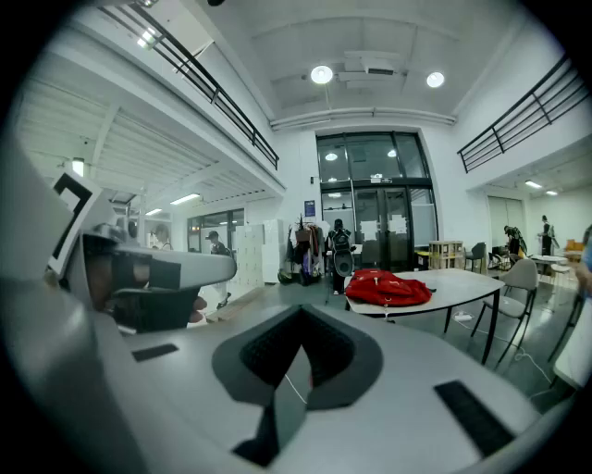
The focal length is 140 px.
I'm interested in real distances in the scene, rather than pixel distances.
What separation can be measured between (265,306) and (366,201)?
11.808 feet

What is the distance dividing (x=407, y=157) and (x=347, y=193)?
7.739 feet

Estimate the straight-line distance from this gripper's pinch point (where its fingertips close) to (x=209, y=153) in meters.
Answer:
2.385

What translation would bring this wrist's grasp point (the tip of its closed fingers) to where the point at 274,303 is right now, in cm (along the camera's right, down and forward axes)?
(-48.0, 113.6, 224.0)

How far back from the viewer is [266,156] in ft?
11.008

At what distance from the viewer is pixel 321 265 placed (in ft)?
11.620

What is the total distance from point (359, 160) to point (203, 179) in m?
4.097

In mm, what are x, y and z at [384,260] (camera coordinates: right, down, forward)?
(2284, 656, 3512)

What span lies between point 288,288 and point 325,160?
3769 millimetres

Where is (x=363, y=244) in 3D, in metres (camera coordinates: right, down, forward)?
(1.716, 0.220, 3.655)

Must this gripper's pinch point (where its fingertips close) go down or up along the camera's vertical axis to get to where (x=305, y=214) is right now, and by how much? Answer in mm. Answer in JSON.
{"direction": "up", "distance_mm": 658}

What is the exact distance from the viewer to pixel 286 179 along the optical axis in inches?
152.37

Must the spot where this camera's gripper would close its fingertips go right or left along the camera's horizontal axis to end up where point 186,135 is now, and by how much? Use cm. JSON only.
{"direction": "left", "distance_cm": 137.8}

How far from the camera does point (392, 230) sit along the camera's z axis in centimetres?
347.2

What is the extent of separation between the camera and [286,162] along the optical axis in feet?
12.732

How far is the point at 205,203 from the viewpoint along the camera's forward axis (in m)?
4.633

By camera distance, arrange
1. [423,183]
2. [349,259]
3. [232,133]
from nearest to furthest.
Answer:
[232,133], [349,259], [423,183]

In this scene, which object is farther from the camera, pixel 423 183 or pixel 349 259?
pixel 423 183

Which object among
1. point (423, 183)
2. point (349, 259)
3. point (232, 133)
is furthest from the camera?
point (423, 183)

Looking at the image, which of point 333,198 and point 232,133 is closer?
point 232,133

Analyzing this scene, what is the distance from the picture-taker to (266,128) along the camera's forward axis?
11.211ft

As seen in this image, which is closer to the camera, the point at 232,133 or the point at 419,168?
the point at 232,133

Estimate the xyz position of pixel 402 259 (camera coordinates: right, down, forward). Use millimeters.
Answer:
(2822, 636, 3383)

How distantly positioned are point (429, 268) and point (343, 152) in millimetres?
3898

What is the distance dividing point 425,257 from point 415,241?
589mm

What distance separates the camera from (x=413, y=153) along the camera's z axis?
3.334 meters

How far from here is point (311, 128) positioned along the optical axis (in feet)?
12.135
